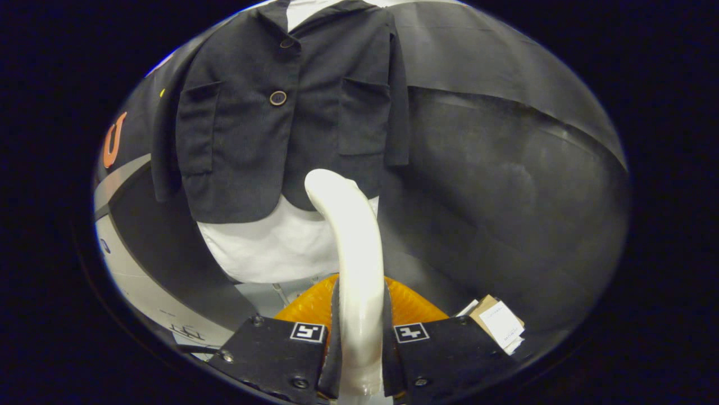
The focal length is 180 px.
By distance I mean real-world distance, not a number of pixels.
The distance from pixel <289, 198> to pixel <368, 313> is 18.9 cm.
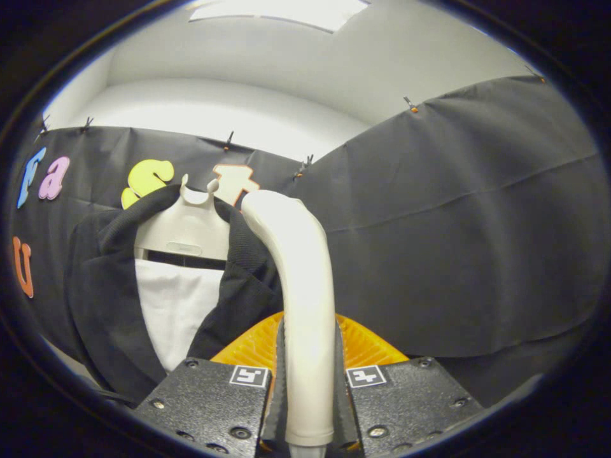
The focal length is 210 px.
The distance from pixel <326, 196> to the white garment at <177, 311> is 58.5 cm.
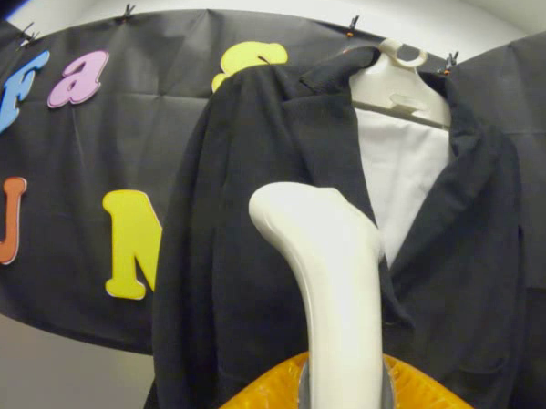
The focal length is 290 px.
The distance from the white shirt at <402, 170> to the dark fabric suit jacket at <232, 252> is 16.9 cm.
